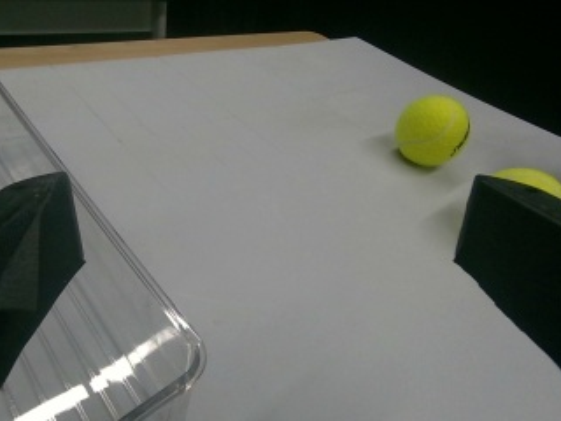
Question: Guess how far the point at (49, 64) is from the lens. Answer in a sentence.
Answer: From where the picture was taken, the point at (49, 64) is about 386mm away.

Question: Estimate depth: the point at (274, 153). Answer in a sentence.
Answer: From where the picture was taken, the point at (274, 153) is about 343mm away.

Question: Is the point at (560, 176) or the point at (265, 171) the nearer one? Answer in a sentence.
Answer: Checking the point at (560, 176) against the point at (265, 171), the one with less depth is the point at (265, 171).

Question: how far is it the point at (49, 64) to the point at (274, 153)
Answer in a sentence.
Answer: Measured point to point, the point at (49, 64) and the point at (274, 153) are 265mm apart.

